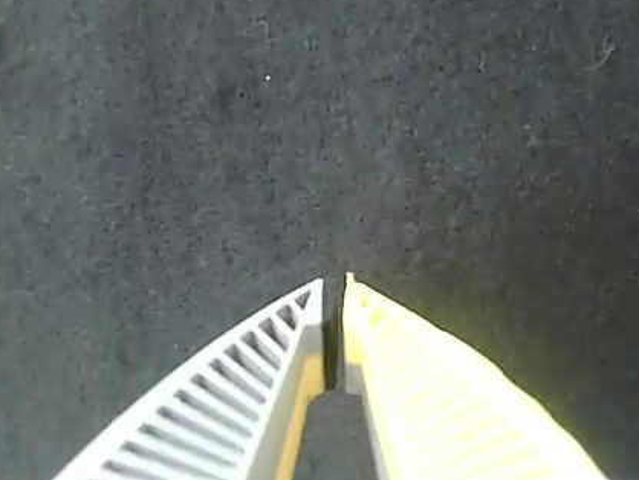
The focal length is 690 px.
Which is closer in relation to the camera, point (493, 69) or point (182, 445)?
point (182, 445)

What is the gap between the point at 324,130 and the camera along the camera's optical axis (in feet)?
0.468

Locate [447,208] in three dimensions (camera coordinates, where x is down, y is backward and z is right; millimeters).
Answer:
(-6, -136, 25)

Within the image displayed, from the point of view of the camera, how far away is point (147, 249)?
0.151 m

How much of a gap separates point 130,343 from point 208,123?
0.049 m

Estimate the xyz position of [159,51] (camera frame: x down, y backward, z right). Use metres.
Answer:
(-0.041, -0.152, -0.035)

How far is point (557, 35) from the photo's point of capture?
132 mm

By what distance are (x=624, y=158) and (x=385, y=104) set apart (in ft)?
0.156

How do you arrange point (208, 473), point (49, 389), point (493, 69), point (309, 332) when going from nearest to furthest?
point (208, 473)
point (309, 332)
point (493, 69)
point (49, 389)

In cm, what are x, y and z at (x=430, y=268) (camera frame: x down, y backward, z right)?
(0.6, -13.7, 2.2)

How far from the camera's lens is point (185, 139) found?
150 mm

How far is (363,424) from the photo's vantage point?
0.456ft

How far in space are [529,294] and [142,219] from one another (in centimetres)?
8.2

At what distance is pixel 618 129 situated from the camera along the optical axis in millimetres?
129

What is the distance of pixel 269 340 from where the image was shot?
110 mm

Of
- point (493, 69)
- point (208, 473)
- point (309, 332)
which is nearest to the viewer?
point (208, 473)

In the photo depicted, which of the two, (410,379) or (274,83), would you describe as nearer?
(410,379)

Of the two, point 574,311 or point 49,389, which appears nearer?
point 574,311

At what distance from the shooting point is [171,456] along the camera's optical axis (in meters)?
0.089

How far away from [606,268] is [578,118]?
0.029 metres

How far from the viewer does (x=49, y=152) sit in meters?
0.157

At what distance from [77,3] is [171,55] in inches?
1.04

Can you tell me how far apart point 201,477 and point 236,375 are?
0.019 m
